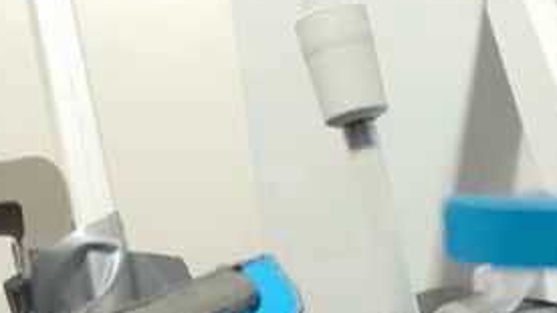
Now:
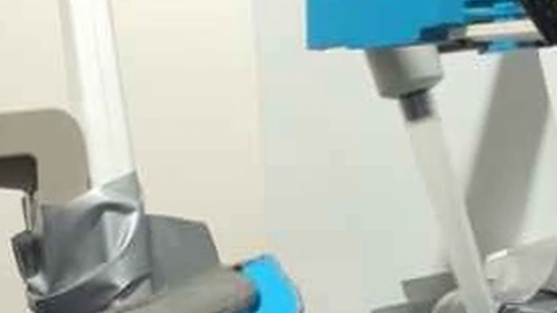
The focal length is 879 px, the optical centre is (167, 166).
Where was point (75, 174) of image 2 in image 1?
[59, 218]
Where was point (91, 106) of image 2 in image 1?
[71, 151]
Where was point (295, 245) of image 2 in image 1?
[292, 270]
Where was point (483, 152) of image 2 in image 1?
[463, 168]
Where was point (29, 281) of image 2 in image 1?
out of view
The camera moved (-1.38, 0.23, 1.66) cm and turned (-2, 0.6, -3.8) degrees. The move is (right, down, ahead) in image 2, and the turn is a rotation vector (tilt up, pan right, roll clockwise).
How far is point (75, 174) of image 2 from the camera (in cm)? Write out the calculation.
In image 1: (59, 218)
Lens distortion: small
With the camera's turn undone = (59, 218) rotated by (2, -0.6, 3.8) degrees = (48, 180)
Shift in x = 48 - 75 = -27 px
Pixels from centre = 48 - 167 = -119 px
Depth = (focal length * move right - pixels from centre * move ahead) / shift = (879 * (-1.38) - (-119) * 1.66) / (-27) = (-1213.02 - (-197.54)) / (-27) = -1015.48 / (-27) = 37.6 cm
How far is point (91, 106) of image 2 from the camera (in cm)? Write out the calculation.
In image 1: (71, 151)
Lens distortion: small
With the camera's turn undone = (71, 151) rotated by (2, -0.6, 3.8) degrees = (64, 114)
Shift in x = 64 - 91 = -27 px
Pixels from centre = 64 - 167 = -103 px
Depth = (focal length * move right - pixels from centre * move ahead) / shift = (879 * (-1.38) - (-103) * 1.66) / (-27) = (-1213.02 - (-170.98)) / (-27) = -1042.04 / (-27) = 38.6 cm
